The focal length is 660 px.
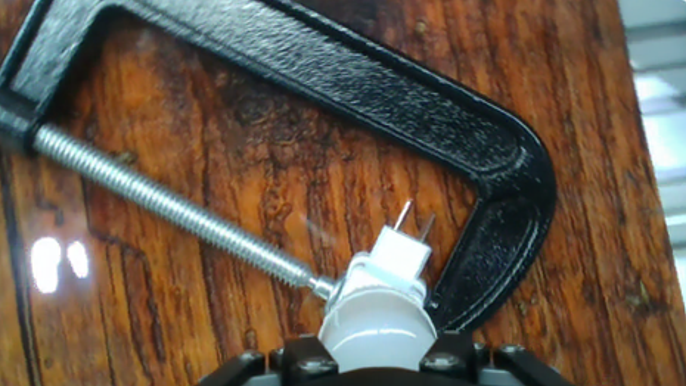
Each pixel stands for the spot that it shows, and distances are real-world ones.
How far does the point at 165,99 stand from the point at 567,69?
21.9cm

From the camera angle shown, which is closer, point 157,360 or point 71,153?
point 71,153

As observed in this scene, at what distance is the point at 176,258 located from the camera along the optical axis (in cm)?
37.6

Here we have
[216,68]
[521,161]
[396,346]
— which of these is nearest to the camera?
[396,346]

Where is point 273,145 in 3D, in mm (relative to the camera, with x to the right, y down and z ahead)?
(-38, -26, 367)

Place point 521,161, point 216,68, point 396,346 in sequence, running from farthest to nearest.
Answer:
point 216,68
point 521,161
point 396,346

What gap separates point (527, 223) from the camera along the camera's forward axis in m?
0.343

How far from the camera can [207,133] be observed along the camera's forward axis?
1.214 ft

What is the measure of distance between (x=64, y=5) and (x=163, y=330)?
0.595 ft

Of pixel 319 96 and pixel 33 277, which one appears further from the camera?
pixel 33 277

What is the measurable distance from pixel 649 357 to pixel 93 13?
0.345 metres

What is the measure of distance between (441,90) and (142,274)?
191mm

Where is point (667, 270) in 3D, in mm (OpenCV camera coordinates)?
(173, 42, 348)

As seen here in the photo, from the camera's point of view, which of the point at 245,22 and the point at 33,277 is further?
the point at 33,277

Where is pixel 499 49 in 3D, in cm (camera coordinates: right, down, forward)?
(8.4, -7.8, 35.2)

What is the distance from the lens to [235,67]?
0.366 metres

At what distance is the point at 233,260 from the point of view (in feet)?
1.222

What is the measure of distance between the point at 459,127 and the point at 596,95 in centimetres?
7.7

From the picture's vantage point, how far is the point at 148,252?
1.237 feet

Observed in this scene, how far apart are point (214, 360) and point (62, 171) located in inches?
5.23

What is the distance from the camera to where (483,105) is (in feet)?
1.124

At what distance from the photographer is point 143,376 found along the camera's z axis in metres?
0.381

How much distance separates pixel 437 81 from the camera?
34.4cm
